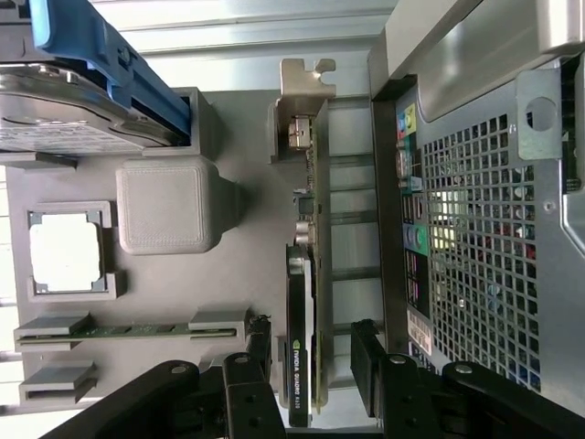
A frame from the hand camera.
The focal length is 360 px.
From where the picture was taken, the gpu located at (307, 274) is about 17 cm away.
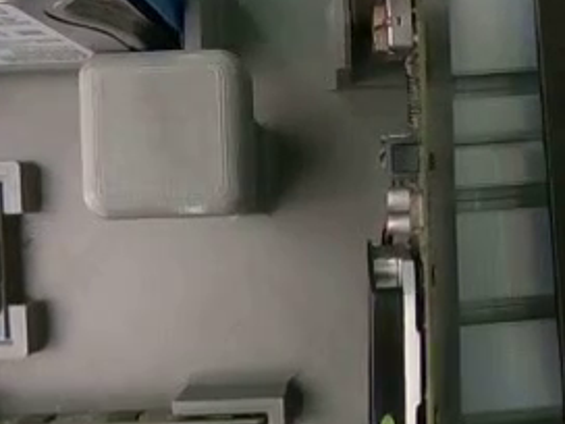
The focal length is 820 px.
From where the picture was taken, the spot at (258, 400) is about 26 cm away.
